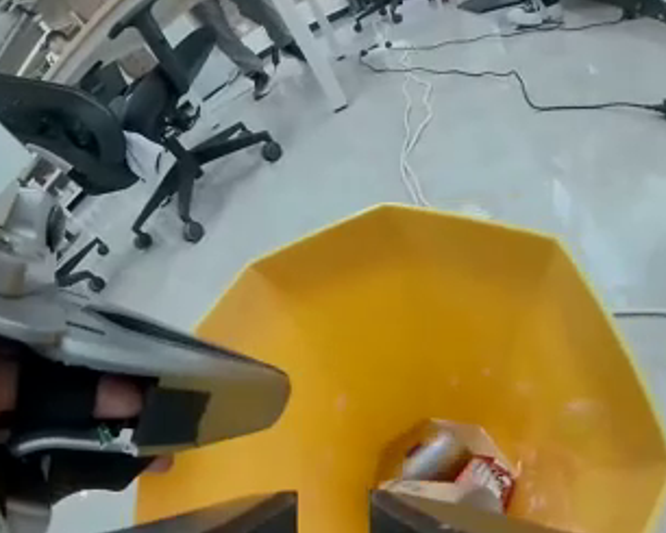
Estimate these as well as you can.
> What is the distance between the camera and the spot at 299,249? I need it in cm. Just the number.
19.6
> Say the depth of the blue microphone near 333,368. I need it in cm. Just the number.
Not in frame.
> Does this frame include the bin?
Yes.
